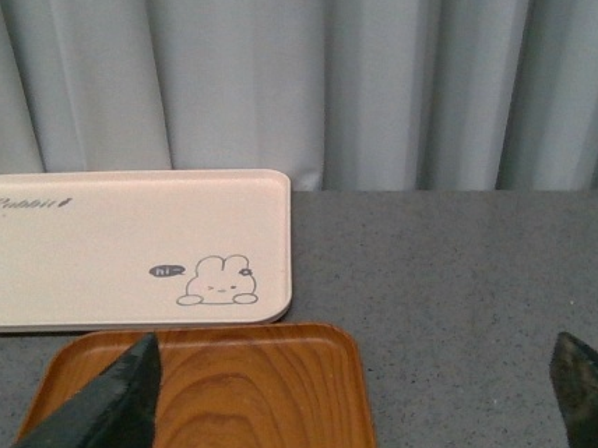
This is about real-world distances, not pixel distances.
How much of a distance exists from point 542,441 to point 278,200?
362mm

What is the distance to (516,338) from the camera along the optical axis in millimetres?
435

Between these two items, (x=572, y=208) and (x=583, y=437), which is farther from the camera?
(x=572, y=208)

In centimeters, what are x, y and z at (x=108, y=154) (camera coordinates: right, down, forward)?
(-21.8, -8.0, 63.6)

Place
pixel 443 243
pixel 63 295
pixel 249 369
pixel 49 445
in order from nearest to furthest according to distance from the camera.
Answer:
pixel 49 445 < pixel 249 369 < pixel 63 295 < pixel 443 243

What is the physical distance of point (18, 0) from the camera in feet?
1.826

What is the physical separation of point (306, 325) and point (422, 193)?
0.924 feet

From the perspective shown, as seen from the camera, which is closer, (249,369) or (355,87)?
(249,369)

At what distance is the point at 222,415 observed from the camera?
1.217 feet

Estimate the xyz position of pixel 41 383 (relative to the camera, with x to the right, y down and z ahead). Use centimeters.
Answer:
(-17.9, 11.0, 38.4)

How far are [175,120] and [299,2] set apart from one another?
0.630ft

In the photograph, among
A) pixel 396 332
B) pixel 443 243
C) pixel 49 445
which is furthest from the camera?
pixel 443 243

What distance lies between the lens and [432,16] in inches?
22.20

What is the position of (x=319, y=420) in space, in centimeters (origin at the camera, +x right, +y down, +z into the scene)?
(1.3, 12.9, 36.5)

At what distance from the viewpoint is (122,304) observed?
477 millimetres

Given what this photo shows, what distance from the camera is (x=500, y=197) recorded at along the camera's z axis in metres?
0.635

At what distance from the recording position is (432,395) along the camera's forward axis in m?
0.387

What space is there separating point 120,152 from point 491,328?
43.8 cm

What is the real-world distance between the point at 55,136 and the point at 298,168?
0.923 feet

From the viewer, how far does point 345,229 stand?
1.893ft

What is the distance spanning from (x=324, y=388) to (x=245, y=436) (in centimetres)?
6.5

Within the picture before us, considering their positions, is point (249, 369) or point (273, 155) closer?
point (249, 369)

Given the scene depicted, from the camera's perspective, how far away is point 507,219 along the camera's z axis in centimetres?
59.4
